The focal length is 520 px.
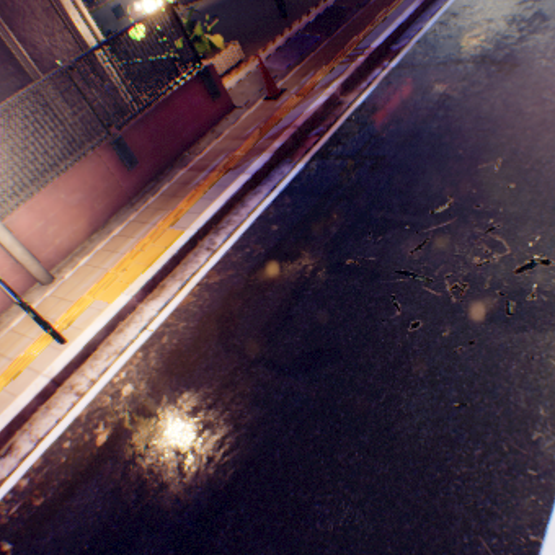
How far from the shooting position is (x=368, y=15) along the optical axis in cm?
1249

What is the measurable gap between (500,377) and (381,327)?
4.55 ft

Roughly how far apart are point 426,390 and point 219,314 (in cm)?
297

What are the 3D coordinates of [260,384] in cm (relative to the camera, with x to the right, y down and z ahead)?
(-14, 111, 548)

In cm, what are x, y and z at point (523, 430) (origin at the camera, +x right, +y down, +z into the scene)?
(197, 122, 389)

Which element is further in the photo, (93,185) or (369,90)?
(369,90)

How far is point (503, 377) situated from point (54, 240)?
7065mm

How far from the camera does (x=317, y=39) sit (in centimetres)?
1228

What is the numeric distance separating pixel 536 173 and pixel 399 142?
2418mm

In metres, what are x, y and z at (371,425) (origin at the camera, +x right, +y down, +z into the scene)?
(0.86, 1.32, 4.55)

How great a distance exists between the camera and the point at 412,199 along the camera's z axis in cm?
674

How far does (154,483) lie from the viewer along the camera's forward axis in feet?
16.8

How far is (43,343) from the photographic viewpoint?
24.1ft

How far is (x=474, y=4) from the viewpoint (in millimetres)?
11057

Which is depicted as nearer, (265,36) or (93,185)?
(93,185)

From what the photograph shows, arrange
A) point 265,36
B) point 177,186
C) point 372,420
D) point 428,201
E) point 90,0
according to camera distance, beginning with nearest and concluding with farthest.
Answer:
1. point 372,420
2. point 428,201
3. point 177,186
4. point 265,36
5. point 90,0

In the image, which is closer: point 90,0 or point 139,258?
point 139,258

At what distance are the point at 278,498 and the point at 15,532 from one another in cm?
274

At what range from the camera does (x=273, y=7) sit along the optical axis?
15735mm

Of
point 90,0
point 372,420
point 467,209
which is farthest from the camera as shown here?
point 90,0

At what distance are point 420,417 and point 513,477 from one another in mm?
932

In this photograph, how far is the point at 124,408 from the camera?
6089 mm

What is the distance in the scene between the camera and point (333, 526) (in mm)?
4040
